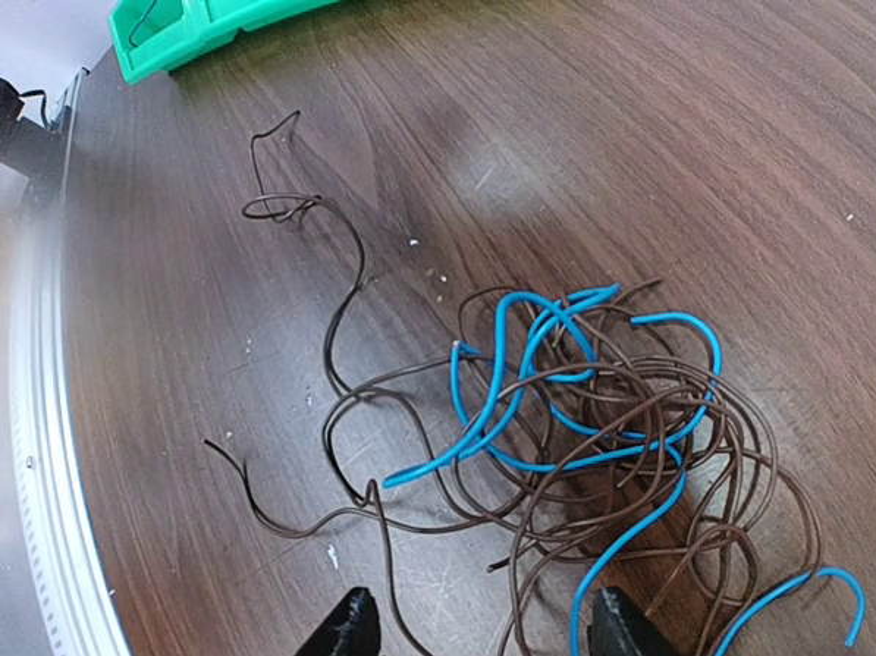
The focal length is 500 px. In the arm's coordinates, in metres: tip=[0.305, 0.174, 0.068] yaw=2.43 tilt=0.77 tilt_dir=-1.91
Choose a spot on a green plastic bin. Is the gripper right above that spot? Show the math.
Green plastic bin: pixel (181, 30)
Spot straight below the gripper: (546, 572)
Gap right in the picture ≈ -0.229 m
Gap up in the picture ≈ 0.328 m
Picture right, in the arm's axes = (cos(yaw), sin(yaw)) = (cos(2.43), sin(2.43)) = (-0.757, 0.653)
Picture up, in the arm's axes = (-sin(yaw), cos(yaw)) = (-0.653, -0.757)
Move = gap right * picture right + gap up * picture up = -0.229 * (-0.757, 0.653) + 0.328 * (-0.653, -0.757) = (-0.041, -0.398) m
Target = tip + move = (0.305, 0.174) + (-0.041, -0.398) = (0.264, -0.224) m
Distance to move = sqrt((-0.041)^2 + (-0.398)^2) = 0.400 m
Lined up (within 0.02 m)? 0.400 >= 0.02, so no
